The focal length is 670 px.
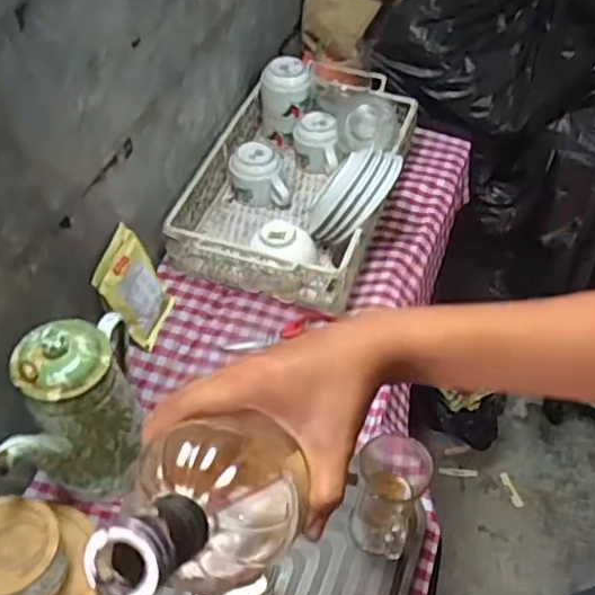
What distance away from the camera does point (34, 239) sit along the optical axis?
681mm

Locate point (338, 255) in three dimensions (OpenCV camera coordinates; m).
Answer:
(0.059, -0.055, 0.958)

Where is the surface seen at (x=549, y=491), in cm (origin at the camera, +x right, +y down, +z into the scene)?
(59.1, 45.6, 150.1)

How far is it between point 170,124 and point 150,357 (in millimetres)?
310

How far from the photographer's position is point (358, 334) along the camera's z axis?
389 mm

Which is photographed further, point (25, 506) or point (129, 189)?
point (129, 189)

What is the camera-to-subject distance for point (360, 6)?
3.975 feet

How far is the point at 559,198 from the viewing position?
1.188 m

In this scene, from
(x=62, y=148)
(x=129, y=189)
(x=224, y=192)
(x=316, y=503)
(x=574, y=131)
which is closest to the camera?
(x=316, y=503)

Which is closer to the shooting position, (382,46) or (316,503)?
(316,503)

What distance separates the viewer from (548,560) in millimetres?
1351

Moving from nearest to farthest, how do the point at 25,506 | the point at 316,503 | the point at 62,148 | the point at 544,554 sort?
the point at 316,503
the point at 25,506
the point at 62,148
the point at 544,554

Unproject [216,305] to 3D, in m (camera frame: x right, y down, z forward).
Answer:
(-0.107, 0.015, 0.909)

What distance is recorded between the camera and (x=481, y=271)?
1299mm

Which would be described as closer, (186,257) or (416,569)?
(416,569)

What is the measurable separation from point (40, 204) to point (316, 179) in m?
0.489

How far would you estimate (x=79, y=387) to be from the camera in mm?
632

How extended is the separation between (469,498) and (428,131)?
2.727ft

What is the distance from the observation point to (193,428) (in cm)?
34.7

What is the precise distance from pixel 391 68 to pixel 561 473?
0.995 metres

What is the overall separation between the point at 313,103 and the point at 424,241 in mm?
275

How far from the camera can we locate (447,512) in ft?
4.828

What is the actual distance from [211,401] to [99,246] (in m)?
0.481
